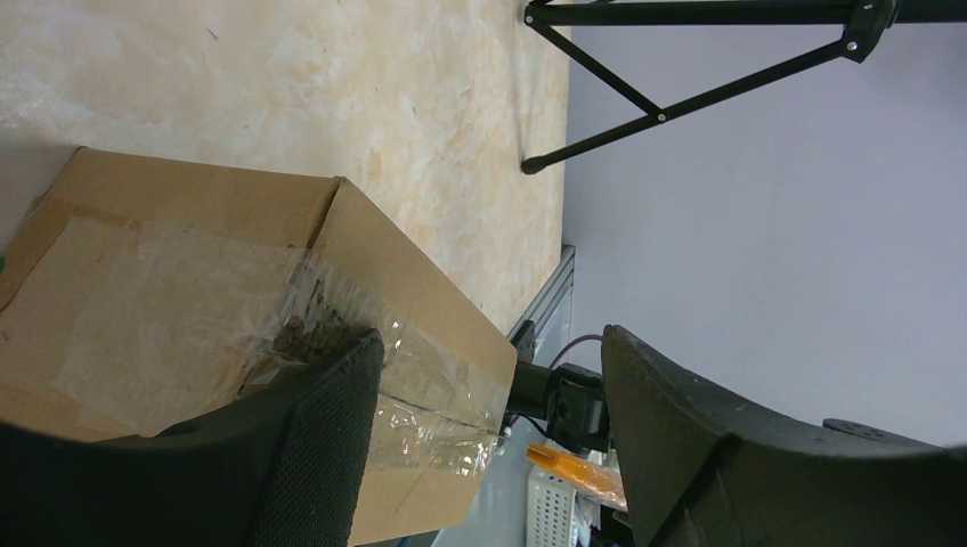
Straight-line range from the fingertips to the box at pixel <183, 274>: 8.5 cm.
